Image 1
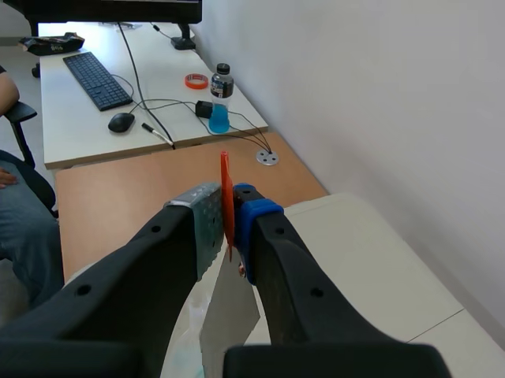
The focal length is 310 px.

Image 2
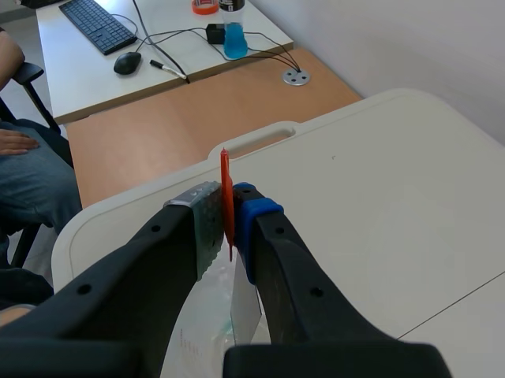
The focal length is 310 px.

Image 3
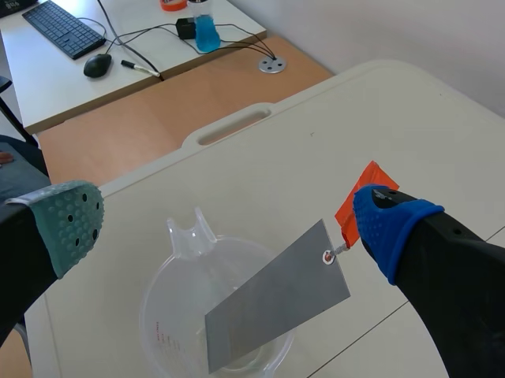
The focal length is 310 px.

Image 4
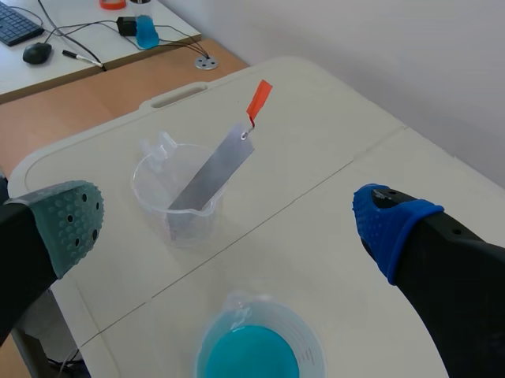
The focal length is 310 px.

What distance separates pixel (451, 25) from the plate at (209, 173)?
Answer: 475 mm.
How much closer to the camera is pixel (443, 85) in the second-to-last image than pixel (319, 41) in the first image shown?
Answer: 378 mm.
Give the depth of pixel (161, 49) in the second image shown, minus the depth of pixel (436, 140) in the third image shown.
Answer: 566 mm.
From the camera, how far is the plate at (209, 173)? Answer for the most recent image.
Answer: 322 mm.
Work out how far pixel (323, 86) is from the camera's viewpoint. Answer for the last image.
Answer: 561 mm.
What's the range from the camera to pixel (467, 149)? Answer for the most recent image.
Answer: 573 mm.
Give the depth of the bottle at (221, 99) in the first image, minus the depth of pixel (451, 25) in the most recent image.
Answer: 481 mm.
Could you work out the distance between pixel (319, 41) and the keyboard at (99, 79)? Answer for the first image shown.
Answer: 817 mm.
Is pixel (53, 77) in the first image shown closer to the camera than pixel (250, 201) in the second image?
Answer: No.
